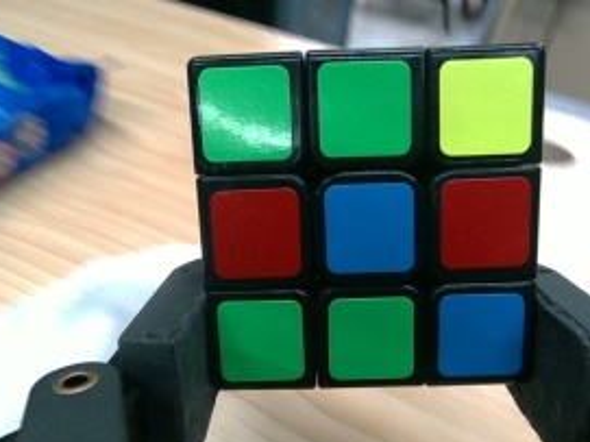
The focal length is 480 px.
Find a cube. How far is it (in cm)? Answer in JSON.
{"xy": [247, 86], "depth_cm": 7.6}
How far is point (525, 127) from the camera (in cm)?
7.5
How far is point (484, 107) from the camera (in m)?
0.07
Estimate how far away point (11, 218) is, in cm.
22.2
